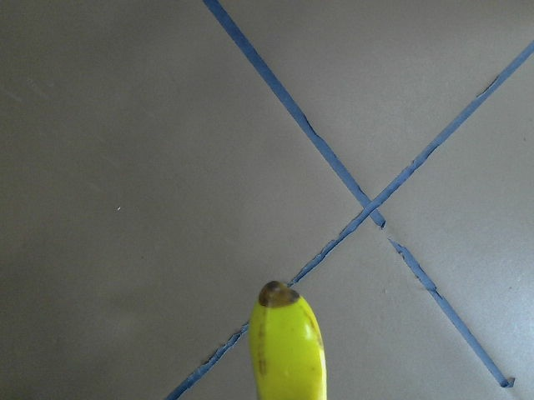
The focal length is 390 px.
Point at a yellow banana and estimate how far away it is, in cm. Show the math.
Location: (286, 342)
Opposite edges: (249, 341), (321, 339)
Span in the image = √((321 - 249)² + (341 - 339)²) = 72 px
Real span ≈ 2.9 cm
Distance from the camera = focal length × real span / span in the image = 390 × 2.9 / 72 = 15.7 cm
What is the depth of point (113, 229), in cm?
31.7
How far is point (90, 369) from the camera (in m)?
0.330
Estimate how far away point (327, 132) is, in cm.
35.6
